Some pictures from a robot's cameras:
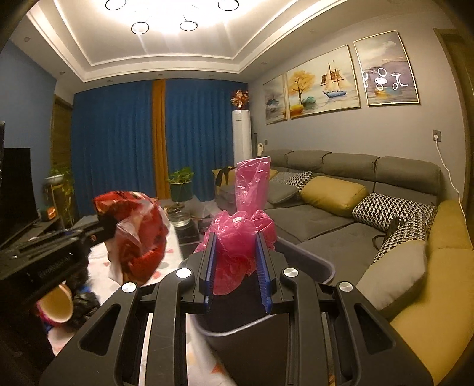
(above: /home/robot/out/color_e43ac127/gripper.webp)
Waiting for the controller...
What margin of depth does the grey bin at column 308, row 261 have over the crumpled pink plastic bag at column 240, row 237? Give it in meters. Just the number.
0.17
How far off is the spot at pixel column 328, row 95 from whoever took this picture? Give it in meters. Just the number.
1.73
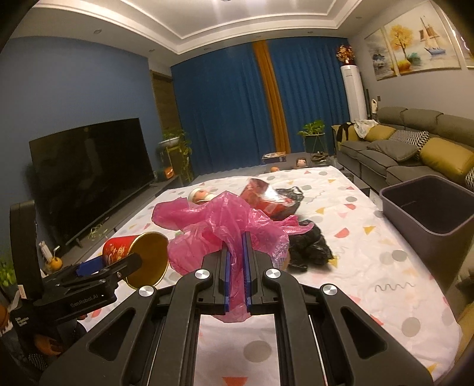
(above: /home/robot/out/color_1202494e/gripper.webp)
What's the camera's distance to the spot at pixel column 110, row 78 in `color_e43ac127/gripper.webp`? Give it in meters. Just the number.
2.11
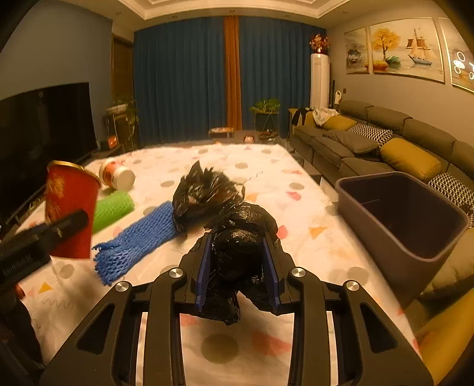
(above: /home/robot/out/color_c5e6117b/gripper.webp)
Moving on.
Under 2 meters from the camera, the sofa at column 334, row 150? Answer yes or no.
yes
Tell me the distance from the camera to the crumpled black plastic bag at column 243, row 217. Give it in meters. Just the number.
0.12
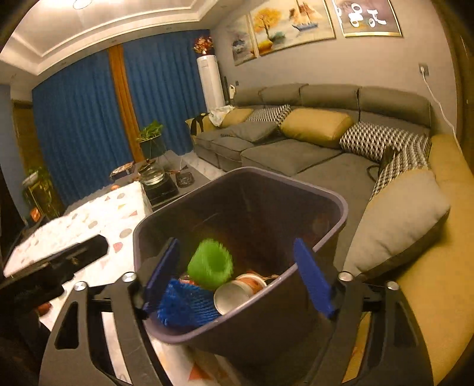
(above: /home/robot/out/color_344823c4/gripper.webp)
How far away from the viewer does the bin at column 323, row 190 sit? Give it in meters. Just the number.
0.20
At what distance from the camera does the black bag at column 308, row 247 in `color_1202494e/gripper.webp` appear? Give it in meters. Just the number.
0.26
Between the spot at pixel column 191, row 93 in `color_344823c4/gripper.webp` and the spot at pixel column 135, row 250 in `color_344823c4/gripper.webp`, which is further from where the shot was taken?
spot at pixel column 191, row 93 in `color_344823c4/gripper.webp`
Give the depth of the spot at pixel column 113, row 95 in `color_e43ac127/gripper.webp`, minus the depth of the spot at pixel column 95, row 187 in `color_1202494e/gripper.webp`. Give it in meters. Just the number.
1.16
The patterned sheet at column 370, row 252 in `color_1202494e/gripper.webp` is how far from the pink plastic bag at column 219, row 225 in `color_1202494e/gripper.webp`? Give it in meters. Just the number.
0.28
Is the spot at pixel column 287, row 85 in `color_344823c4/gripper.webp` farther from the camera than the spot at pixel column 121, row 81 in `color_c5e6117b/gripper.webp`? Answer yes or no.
no
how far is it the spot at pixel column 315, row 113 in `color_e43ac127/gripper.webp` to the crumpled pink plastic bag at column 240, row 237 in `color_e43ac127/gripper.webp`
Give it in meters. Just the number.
2.37
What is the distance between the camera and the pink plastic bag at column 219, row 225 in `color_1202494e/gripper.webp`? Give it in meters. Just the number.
0.12
